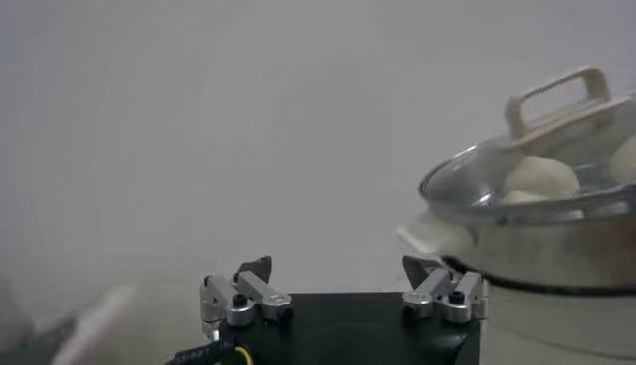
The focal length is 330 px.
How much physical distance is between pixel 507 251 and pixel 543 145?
0.902ft

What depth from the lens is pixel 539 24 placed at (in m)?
0.59

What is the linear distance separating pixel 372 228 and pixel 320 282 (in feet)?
0.48

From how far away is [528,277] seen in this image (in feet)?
0.79

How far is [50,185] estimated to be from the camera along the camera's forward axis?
592mm

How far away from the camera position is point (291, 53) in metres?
0.58

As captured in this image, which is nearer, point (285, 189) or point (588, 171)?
point (588, 171)

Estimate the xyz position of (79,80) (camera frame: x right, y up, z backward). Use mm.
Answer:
(-422, 189, -572)

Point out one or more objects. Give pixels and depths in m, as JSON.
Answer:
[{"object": "steamer", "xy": [556, 248], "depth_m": 0.219}]

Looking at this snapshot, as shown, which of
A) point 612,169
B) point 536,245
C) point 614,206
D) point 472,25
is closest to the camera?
point 614,206

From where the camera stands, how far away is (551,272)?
0.743ft

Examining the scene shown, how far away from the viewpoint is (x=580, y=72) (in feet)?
1.91

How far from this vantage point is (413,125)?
0.61m

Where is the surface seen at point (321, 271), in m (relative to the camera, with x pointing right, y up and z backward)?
(0.006, -0.162, -0.639)

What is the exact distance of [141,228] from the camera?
0.61 meters

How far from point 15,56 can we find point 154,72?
233 millimetres

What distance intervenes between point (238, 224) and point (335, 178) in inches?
8.01

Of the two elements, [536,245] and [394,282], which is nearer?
[536,245]
